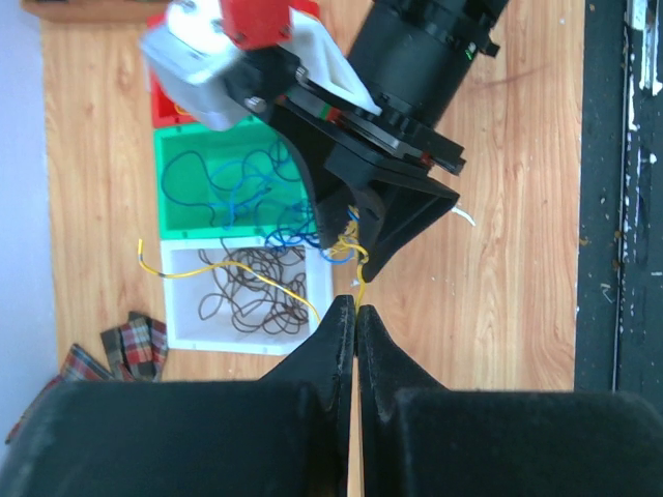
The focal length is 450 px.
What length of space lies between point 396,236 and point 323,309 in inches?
9.14

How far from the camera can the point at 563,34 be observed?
0.41 meters

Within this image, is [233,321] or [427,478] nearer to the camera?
[427,478]

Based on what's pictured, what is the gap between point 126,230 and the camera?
62.5 centimetres

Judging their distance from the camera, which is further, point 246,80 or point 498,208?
point 498,208

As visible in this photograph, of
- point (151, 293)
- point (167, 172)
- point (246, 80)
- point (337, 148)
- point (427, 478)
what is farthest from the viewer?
point (151, 293)

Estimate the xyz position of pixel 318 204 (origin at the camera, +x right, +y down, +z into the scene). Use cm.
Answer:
(-0.7, -2.6, 26.4)

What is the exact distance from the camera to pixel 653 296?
0.39 m

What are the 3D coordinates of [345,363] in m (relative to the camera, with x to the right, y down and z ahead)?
(0.003, 0.024, 0.091)

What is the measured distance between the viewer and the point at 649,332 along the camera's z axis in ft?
1.29

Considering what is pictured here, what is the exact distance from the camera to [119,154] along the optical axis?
0.62 m

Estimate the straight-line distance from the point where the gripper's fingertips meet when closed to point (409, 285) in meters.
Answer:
0.34

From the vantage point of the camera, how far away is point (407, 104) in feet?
0.65

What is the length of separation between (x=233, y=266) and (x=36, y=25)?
460 millimetres

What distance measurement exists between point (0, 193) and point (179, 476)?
2.406 feet

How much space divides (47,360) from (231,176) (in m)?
0.41

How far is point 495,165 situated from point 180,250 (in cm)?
35.1

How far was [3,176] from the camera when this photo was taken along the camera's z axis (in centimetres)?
62.1

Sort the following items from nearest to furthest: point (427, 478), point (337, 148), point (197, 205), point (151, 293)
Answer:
1. point (427, 478)
2. point (337, 148)
3. point (197, 205)
4. point (151, 293)

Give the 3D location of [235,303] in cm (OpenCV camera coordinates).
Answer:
(-11.8, 6.9, 56.0)

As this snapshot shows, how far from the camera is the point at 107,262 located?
641mm

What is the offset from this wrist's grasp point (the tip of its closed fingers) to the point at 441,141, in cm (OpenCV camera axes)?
(4.4, -7.0, 5.9)

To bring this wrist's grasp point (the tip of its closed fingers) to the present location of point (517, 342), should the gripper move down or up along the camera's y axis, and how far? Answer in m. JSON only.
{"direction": "down", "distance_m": 0.075}

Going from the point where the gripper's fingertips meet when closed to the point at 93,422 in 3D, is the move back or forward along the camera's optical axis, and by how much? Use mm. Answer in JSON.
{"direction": "back", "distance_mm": 116}

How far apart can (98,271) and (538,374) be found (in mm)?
583

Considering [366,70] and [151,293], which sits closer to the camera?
[366,70]

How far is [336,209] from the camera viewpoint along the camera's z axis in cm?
27.7
